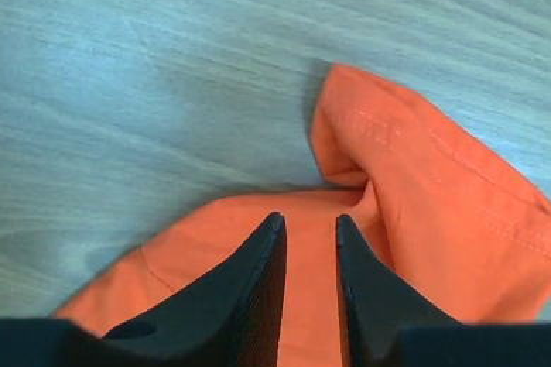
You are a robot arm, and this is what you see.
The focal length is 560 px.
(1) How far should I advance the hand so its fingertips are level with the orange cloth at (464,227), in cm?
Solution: 6.0
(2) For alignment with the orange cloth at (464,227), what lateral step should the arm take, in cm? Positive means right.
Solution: 6.9
